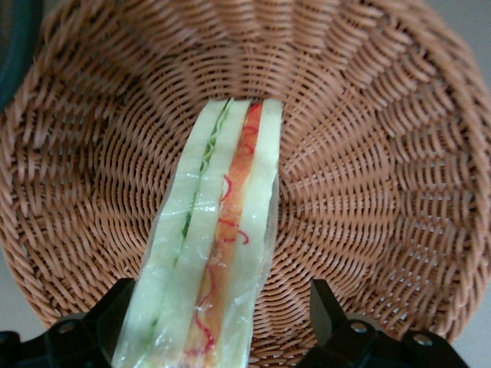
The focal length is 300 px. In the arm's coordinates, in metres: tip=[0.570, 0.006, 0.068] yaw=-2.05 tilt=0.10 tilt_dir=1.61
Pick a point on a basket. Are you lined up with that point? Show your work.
Basket: at (368, 152)
Going straight down, the gripper lands at: (225, 283)
Offset right in the image ≈ 0.088 m
Offset up in the image ≈ 0.066 m
Image right, in the arm's axes = (cos(yaw), sin(yaw)) = (cos(-2.05), sin(-2.05)) = (-0.461, -0.887)
Image up, in the arm's axes = (-sin(yaw), cos(yaw)) = (0.887, -0.461)
Move = offset right × image right + offset up × image up = 0.088 × (-0.461, -0.887) + 0.066 × (0.887, -0.461) = (0.018, -0.108) m
Goal = tip + move = (0.570, 0.006) + (0.018, -0.108) = (0.588, -0.102) m
Length of the move = √(0.018² + (-0.108)²) = 0.109 m
Lined up (within 0.02 m)? 0.109 ≥ 0.02, so no
